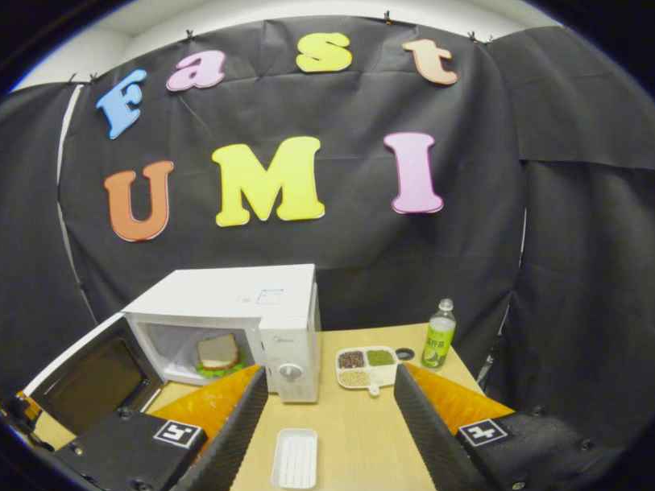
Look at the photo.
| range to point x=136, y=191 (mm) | 760 |
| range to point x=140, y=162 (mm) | 732 |
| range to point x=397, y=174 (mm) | 766 |
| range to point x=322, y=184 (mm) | 798 |
